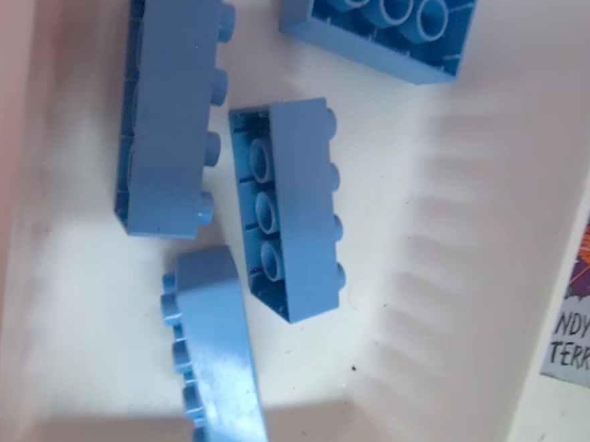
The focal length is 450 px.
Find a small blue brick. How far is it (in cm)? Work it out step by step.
Position in the image: (202, 301)
Edge pixels: (176, 370), (251, 354)
Apparent span = √((251 - 176)² + (370 - 354)²) = 77 px
Real span ≈ 2.4 cm
Depth = focal length × real span / apparent span = 450 × 2.4 / 77 = 14.0 cm
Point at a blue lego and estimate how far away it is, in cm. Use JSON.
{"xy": [381, 2], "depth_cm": 14.2}
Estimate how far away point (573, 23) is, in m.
0.142
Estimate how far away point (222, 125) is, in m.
0.153
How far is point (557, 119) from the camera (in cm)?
14.5
